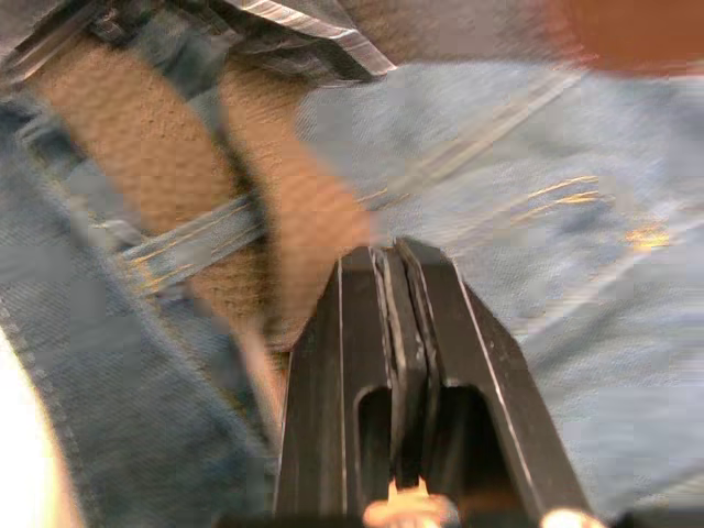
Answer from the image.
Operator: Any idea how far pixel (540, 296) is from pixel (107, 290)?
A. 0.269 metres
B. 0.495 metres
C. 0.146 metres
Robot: C.
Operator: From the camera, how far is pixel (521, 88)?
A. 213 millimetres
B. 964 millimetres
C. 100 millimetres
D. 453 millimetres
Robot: A.
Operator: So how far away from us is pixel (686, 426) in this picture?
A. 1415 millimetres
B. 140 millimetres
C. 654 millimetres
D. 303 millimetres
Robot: B.
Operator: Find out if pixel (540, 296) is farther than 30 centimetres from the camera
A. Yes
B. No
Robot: B.
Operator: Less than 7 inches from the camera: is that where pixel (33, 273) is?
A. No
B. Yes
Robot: B.
